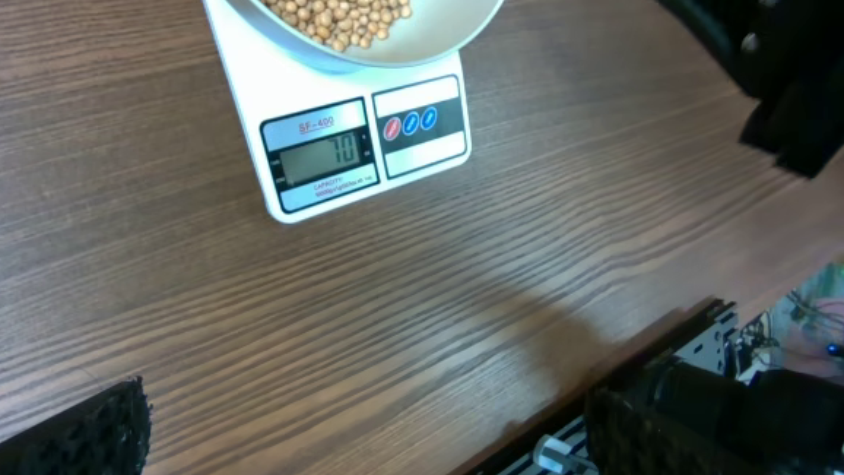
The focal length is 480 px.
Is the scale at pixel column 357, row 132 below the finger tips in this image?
No.

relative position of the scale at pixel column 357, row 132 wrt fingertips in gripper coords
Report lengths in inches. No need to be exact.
1 inch to the left, 0 inches up, 9 inches forward.

